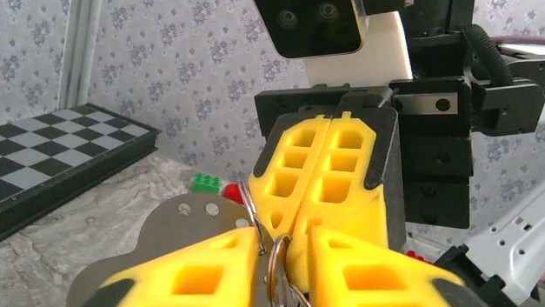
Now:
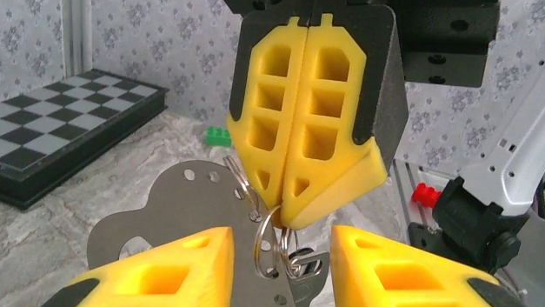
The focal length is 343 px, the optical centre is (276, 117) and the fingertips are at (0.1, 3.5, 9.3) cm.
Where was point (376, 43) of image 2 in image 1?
[384, 127]
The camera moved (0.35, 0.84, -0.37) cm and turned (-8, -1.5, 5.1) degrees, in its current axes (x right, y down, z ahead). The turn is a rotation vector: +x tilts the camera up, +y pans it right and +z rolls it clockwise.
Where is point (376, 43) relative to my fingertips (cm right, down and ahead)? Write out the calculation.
Same point in image 1: (384, 127)
Lens distortion: small
With the camera's turn undone = (384, 127) rotated by (8, 1.5, -5.1) degrees = (393, 69)
Disparity in y = 69 - 43 = 26 px
Pixels from centre = 69 - 117 = -48 px
Depth = (focal length * move down - pixels from centre * move ahead) / disparity = (343 * 0.84 - (-48) * (-0.37)) / 26 = (288.12 - 17.76) / 26 = 270.36 / 26 = 10.4 cm
Right of the camera = (x - centre x) * depth / focal length = (376 - 276) * 10.4 / 343 = 3.0 cm
Down from the camera = (y - centre y) * depth / focal length = (43 - 117) * 10.4 / 343 = -2.2 cm
Offset = (right, down, depth) - fingertips = (3.0, -2.2, 10.4) - (0.1, 3.5, 9.3) = (2.9, -5.7, 1.1) cm
If I closed now, would that point be between the fingertips? no
